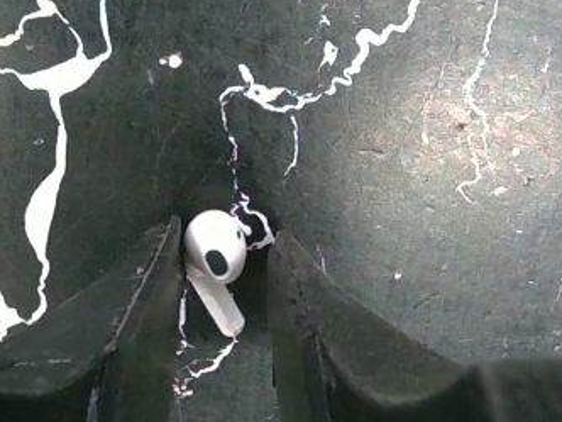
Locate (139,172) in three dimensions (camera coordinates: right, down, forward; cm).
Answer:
(-3.1, -0.9, 14.5)

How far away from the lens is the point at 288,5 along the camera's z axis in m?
0.13

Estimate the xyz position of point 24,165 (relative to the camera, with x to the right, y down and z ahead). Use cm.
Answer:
(-5.7, -1.0, 14.3)

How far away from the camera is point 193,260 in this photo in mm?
151

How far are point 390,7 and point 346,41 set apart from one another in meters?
0.01

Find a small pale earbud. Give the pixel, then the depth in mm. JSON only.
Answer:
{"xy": [214, 253], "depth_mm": 150}

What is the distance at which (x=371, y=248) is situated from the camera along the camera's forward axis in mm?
154

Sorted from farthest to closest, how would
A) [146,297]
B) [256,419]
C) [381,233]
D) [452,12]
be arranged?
1. [256,419]
2. [381,233]
3. [452,12]
4. [146,297]

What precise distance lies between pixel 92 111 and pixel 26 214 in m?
0.03

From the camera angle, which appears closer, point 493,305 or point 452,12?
point 452,12

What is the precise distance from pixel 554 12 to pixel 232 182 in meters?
0.07

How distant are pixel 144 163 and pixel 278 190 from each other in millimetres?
30

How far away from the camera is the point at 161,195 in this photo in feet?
0.48

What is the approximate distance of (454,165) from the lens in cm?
14.6

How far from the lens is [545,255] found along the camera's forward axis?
156 mm

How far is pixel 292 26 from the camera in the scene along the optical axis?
13.2cm

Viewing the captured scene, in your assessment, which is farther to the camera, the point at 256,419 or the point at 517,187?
the point at 256,419

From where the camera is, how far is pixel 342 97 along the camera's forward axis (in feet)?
0.46
